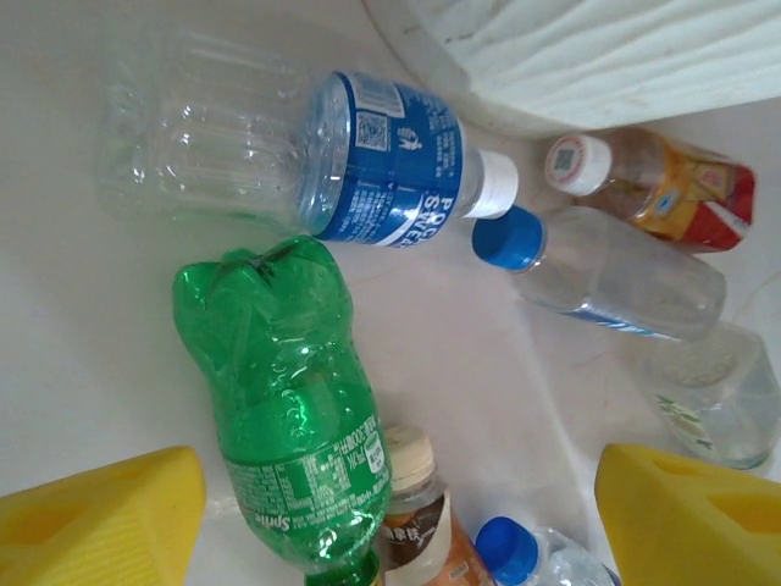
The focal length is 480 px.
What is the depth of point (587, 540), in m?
0.322
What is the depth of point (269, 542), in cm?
17.4
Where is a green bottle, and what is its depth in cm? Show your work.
Position in the image: (287, 403)
Opposite edges: (217, 429), (371, 390)
Size in pixels = √((371 − 217)² + (429 − 390)²) = 159 px
Actual size ≈ 5.6 cm
Distance = focal length × actual size ÷ size in pixels = 480 × 5.6 ÷ 159 = 16.9 cm
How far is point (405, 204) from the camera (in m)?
0.171
